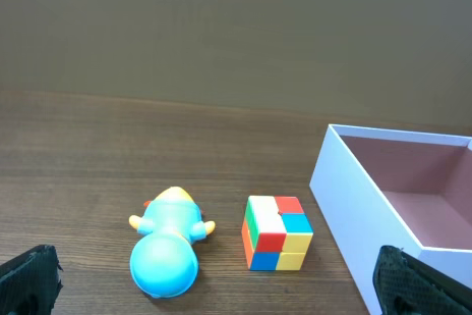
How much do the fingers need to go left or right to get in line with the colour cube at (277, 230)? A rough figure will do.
Right by 5 cm
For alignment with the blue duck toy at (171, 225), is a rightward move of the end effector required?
No
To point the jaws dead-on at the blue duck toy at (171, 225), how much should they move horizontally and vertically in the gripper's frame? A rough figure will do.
Left by 4 cm; down by 12 cm
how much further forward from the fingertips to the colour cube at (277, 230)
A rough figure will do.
15 cm
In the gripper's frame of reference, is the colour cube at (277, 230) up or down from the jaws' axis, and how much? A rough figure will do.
Down by 12 cm
